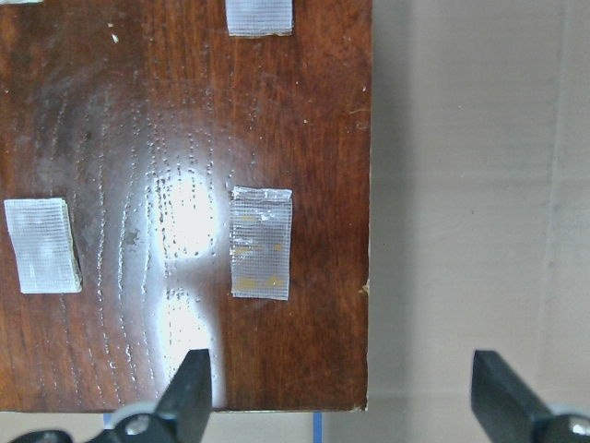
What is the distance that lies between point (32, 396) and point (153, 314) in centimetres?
9.3

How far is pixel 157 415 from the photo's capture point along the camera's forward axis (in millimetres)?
112

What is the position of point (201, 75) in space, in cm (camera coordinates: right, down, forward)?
(-5.0, -7.4, 21.8)

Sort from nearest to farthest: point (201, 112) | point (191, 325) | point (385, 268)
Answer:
point (201, 112) < point (191, 325) < point (385, 268)

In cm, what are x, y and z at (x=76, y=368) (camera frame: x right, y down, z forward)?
(-13.1, 8.7, 24.9)

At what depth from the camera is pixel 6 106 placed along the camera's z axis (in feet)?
0.730

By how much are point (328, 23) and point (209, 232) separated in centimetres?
12.4

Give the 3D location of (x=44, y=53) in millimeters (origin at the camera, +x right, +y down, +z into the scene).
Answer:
(-130, -86, 218)

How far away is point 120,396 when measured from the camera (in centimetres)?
25.2

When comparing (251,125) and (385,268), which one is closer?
(251,125)

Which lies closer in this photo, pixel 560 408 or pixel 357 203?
pixel 357 203

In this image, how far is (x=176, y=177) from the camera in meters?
0.228

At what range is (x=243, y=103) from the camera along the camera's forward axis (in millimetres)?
220

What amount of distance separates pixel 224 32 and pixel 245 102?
0.035m

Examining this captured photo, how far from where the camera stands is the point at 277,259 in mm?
234

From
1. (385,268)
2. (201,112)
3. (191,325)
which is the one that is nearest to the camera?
(201,112)

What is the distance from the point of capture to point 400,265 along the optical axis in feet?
1.438

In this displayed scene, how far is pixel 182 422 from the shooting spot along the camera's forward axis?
11.5 centimetres

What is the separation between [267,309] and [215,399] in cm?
6.4

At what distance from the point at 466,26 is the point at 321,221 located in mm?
289

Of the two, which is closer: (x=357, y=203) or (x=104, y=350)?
(x=357, y=203)

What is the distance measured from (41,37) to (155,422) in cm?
20.5

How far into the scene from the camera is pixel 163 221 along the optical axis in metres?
0.233
